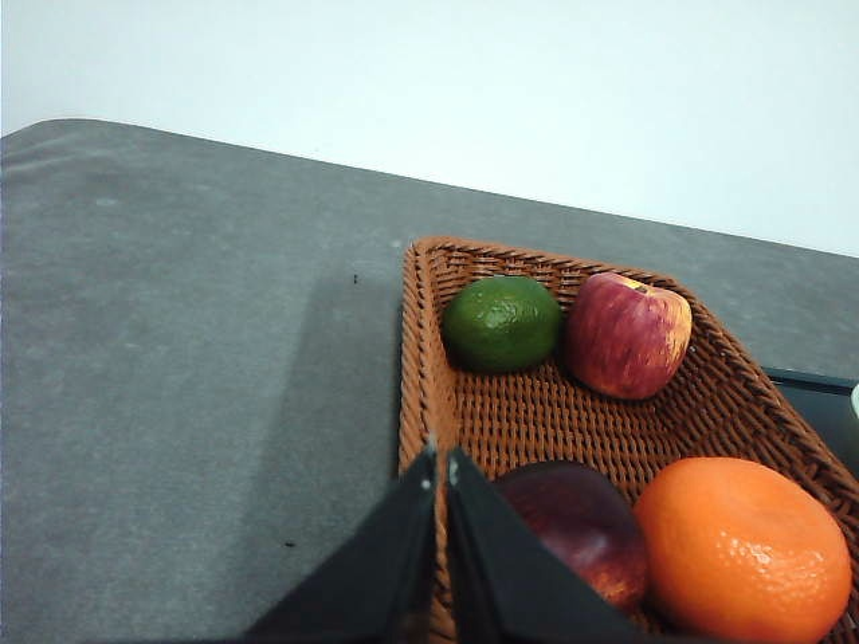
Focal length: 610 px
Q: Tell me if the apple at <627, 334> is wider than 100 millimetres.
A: no
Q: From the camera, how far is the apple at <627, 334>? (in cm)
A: approximately 34.0 centimetres
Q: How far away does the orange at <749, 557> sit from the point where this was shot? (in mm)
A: approximately 209 millimetres
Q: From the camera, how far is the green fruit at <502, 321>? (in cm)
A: approximately 34.4 centimetres
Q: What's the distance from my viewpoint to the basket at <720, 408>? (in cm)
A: approximately 33.6 centimetres
